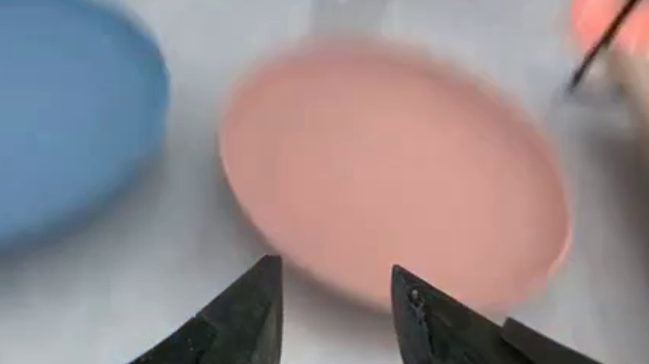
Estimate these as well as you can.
Would the hand remain short of the pink plate seen at (390, 169) following a 8 centimetres forward move along its axis? Write 1 for yes and 0 for no. -> 1
How far must the arm move sideways so the gripper is aligned with the pink plate seen at (390, 169)? A rough figure will do. Spell it out. -> right by five centimetres
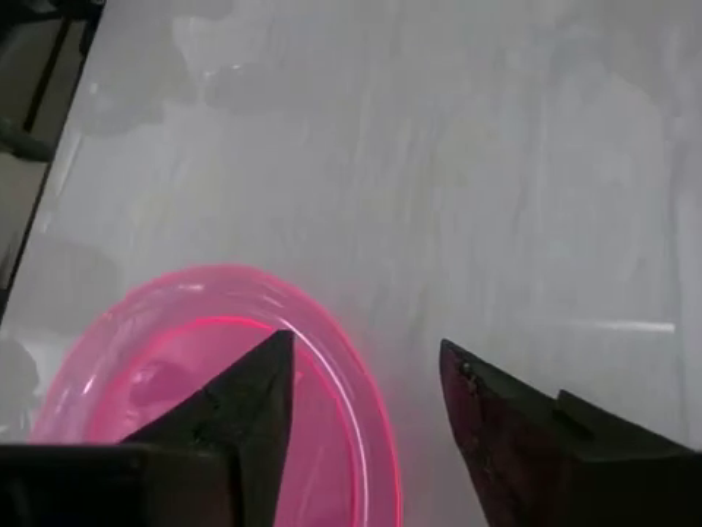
Would the hand remain short of the pink plate seen at (164, 341) following a 16 centimetres forward move along its axis? Write 1 for yes and 0 for no. -> 0
How far must the arm move sideways so the gripper is aligned with the pink plate seen at (164, 341)? A rough figure will do. Spell it out. -> left by seven centimetres
